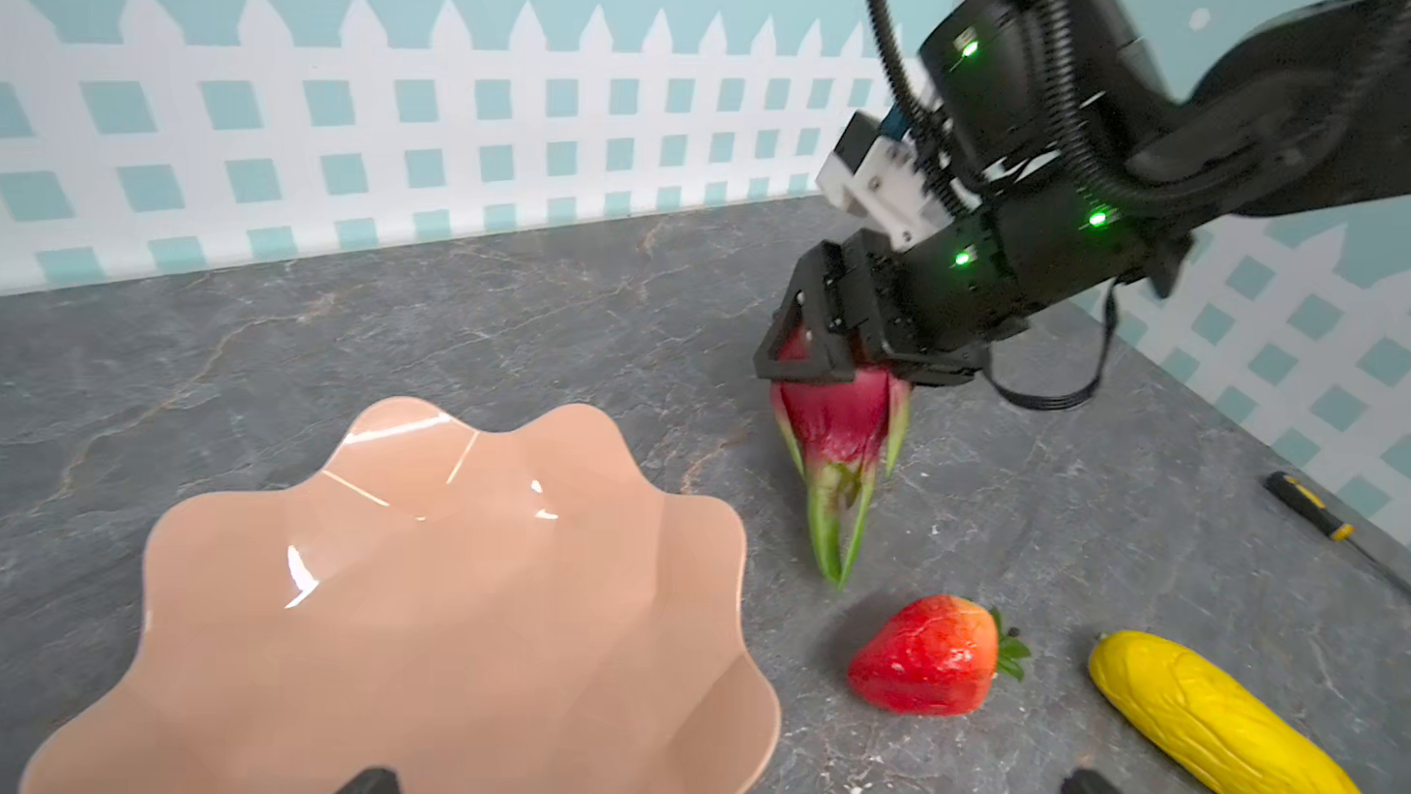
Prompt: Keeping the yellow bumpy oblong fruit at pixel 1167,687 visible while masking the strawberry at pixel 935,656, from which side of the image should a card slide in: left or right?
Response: left

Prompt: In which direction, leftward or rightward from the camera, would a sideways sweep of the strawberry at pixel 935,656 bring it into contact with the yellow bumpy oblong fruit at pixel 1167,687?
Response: rightward

